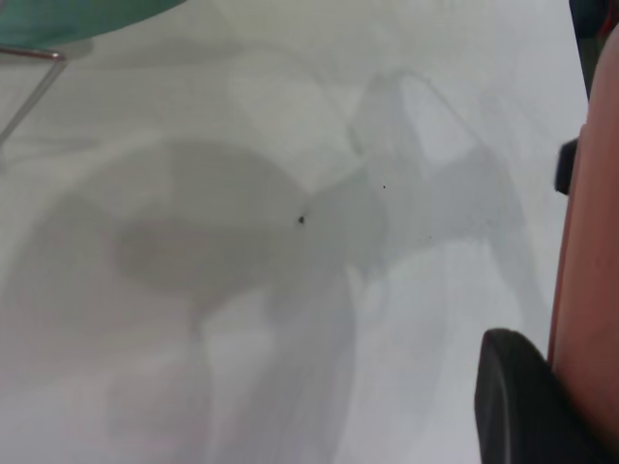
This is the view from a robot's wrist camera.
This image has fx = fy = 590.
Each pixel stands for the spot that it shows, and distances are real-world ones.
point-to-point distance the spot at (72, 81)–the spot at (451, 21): 13.9 centimeters.
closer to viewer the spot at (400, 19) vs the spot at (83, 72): The spot at (83, 72).
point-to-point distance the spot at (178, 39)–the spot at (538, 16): 16.1 centimeters.
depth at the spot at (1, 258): 13.7 centimeters.
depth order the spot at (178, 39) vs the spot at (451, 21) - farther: The spot at (451, 21).
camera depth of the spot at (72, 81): 15.1 centimeters.
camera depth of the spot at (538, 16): 25.1 centimeters.
